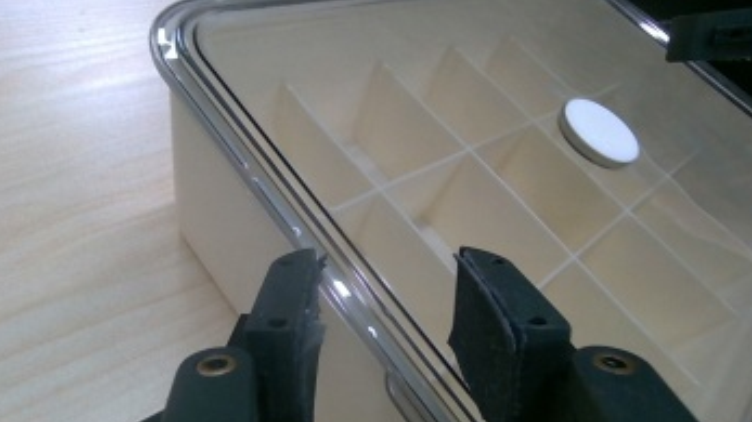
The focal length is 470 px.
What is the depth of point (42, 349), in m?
0.156
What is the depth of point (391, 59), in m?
0.229
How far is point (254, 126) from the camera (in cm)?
11.9
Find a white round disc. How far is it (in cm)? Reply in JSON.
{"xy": [597, 130], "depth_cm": 18.8}
